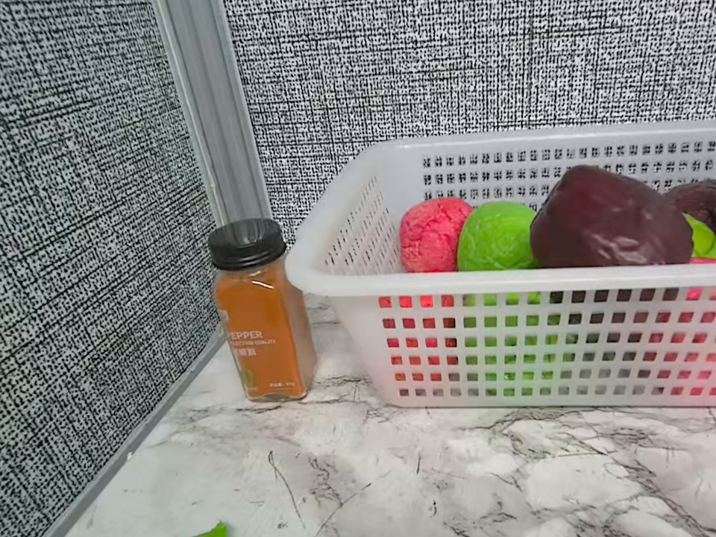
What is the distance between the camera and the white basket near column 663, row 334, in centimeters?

25.0

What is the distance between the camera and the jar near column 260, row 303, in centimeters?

29.1

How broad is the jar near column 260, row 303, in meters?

0.048

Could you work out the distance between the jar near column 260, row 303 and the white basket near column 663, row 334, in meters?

0.218

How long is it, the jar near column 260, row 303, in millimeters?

108

